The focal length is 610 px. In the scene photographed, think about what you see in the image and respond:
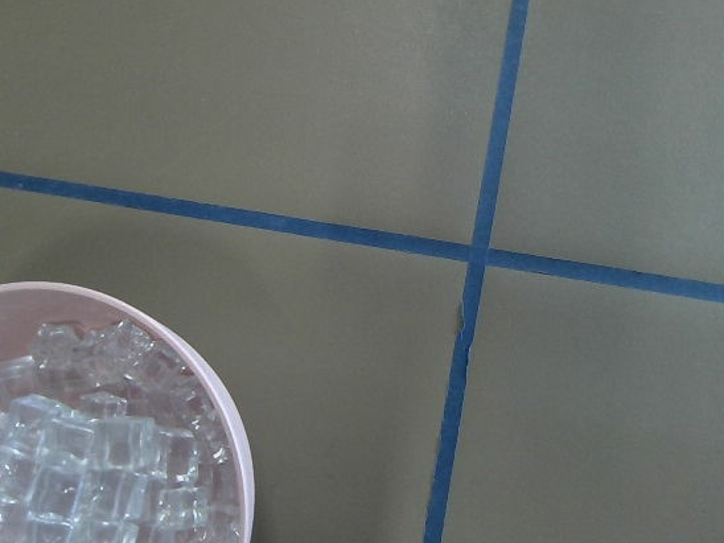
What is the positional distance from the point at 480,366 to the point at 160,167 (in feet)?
0.751

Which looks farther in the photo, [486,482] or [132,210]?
[132,210]

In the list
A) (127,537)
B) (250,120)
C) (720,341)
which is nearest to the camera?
(127,537)

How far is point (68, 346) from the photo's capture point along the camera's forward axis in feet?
1.075

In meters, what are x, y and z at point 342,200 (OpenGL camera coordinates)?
(-0.011, 0.043, -0.366)

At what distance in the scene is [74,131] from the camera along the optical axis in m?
0.391

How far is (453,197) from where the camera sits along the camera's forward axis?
35.9 cm

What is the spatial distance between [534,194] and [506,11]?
0.377ft

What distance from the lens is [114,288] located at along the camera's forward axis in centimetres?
37.6

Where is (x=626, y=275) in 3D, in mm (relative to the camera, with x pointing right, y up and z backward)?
(150, -2, -343)

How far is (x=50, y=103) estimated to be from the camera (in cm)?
39.5

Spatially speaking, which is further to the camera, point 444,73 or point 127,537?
point 444,73

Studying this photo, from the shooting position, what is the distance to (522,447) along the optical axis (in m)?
0.340

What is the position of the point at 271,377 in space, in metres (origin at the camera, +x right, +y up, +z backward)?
(-0.053, -0.062, -0.359)

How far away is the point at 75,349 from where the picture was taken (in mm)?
328

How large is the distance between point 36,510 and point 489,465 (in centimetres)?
23.5

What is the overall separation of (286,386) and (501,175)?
17.7 cm

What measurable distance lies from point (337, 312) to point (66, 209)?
0.184 metres

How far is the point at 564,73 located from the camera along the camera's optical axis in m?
0.360

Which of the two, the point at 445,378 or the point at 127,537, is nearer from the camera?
the point at 127,537

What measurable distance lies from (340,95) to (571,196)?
0.151 m

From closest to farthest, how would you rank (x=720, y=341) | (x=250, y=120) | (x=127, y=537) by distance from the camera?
(x=127, y=537)
(x=720, y=341)
(x=250, y=120)

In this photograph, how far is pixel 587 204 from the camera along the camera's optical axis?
1.149 ft
